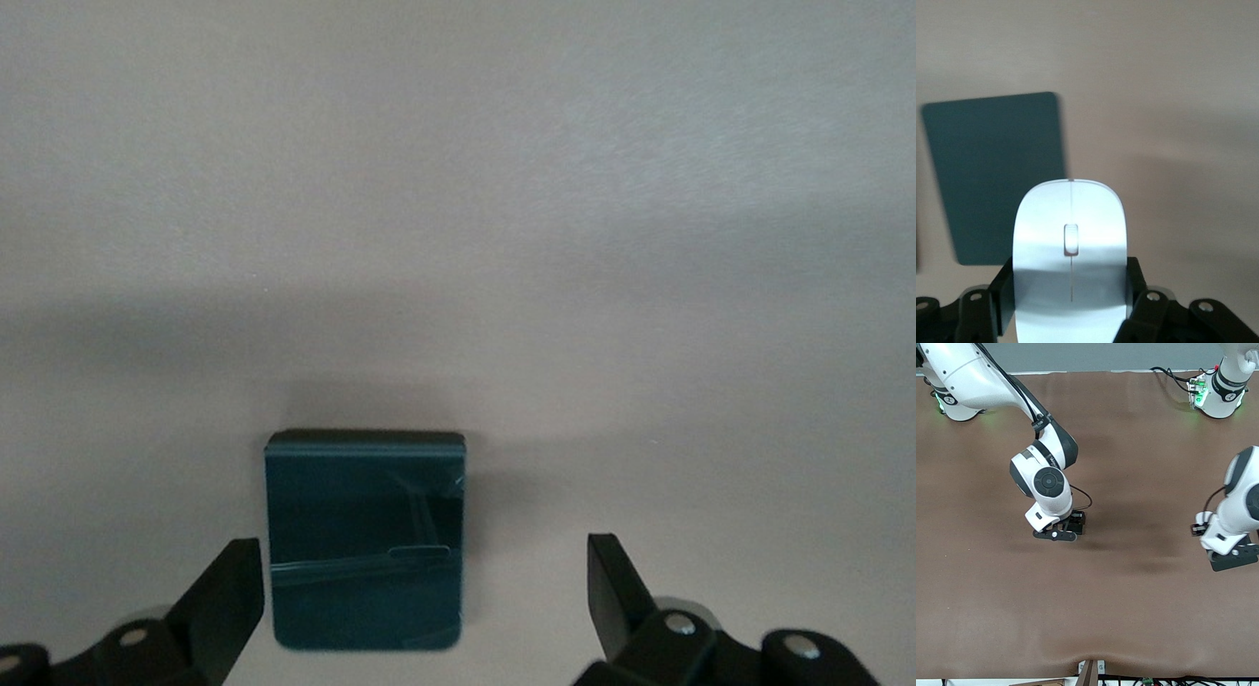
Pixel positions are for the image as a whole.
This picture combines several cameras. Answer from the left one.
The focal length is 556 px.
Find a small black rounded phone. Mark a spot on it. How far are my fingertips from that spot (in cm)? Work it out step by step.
Where the fingertips would meet: pixel (425, 546), depth ≈ 16.4 cm
Small black rounded phone: pixel (365, 540), depth ≈ 19.5 cm
Forward = object depth - fingertip depth = 19.5 - 16.4 = 3.1 cm
Right of the fingertips ≈ -2.3 cm
Down from the fingertips ≈ 1.0 cm
Straight-line distance = √(forward² + right² + down²) = √(3.1² + (-2.3)² + 1.0²) = 4.0 cm
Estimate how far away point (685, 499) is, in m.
0.213
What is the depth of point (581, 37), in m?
0.182
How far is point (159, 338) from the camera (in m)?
0.196
